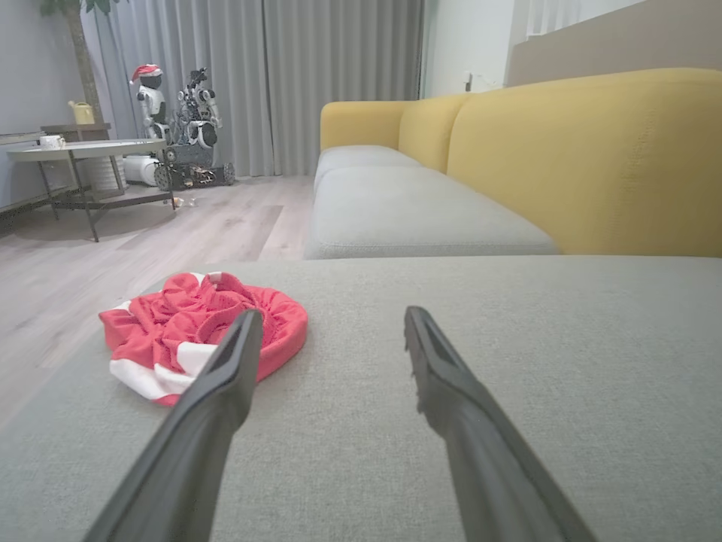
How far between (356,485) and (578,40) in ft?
5.444

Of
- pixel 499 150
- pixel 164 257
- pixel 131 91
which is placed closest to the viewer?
pixel 499 150

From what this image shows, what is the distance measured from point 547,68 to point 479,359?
5.358ft

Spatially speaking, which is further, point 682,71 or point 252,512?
point 682,71

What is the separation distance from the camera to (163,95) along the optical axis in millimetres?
3408

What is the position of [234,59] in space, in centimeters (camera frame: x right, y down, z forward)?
(-119.0, -198.8, 342.0)

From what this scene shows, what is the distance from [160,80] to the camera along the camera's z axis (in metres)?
3.224

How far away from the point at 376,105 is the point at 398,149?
1.277ft

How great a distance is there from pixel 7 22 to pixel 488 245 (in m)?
3.297

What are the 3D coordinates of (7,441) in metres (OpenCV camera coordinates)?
(-0.291, 0.140, 0.264)

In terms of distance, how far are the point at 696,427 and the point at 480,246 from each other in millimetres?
554

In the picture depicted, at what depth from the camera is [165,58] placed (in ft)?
10.992

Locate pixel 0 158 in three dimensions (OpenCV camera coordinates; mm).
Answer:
(-1936, -614, 1786)

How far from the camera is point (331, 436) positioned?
27.1cm

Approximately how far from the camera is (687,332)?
1.293ft

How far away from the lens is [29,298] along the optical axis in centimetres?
123.8

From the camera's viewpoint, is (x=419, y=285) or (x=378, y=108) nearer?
(x=419, y=285)

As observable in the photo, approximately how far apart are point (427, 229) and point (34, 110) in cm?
311.0

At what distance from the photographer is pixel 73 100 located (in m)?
2.815

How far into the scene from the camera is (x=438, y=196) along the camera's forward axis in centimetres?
110.2

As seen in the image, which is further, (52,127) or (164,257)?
(52,127)

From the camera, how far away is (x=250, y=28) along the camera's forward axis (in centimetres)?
334.5

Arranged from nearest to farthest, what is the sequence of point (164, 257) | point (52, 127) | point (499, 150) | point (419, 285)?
1. point (419, 285)
2. point (499, 150)
3. point (164, 257)
4. point (52, 127)
